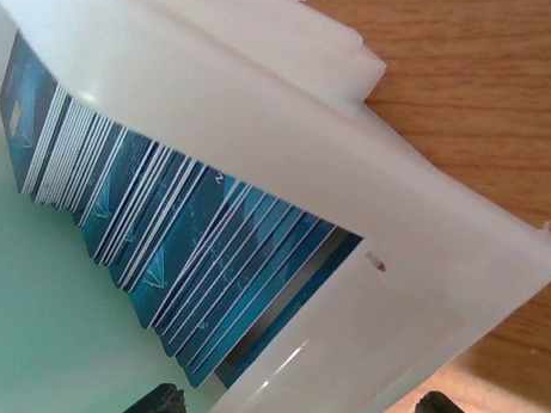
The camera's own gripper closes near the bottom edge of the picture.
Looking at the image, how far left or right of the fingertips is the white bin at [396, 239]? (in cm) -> Right by 1.4cm.
